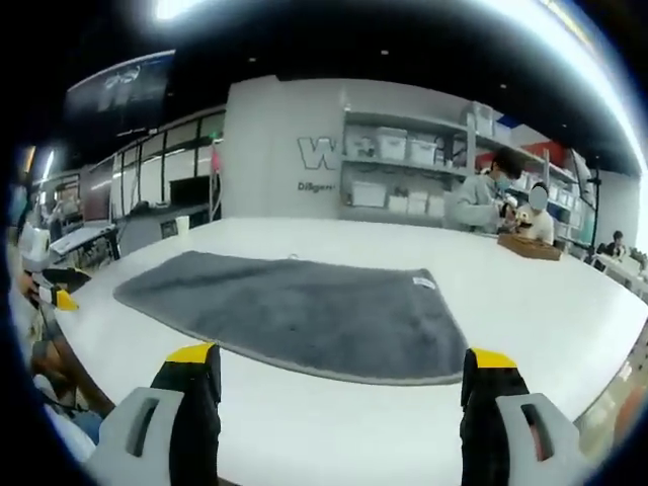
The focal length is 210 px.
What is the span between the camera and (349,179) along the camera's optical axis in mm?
2707

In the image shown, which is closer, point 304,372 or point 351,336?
point 304,372

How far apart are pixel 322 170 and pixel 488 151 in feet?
8.356

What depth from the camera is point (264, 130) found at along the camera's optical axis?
7.850 ft

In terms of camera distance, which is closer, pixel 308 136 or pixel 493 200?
pixel 493 200

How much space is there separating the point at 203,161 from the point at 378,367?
414.0cm

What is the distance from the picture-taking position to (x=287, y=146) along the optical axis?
2.580m

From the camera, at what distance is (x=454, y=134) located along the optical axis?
2.161 metres

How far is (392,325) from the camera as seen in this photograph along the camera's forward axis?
299 mm

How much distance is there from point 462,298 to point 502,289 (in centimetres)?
16.2

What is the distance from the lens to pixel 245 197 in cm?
265.7

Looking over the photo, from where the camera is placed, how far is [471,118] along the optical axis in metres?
1.760

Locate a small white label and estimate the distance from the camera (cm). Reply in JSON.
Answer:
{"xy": [423, 282], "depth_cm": 43.5}

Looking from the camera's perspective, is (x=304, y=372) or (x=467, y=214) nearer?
(x=304, y=372)

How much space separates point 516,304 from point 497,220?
948mm

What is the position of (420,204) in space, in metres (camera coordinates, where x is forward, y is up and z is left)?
(2.420, 0.592, -1.030)

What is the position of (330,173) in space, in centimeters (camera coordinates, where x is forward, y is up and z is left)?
(269.6, 104.4, 7.3)

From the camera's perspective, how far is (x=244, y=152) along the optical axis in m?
2.466

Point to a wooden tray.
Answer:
(529, 249)
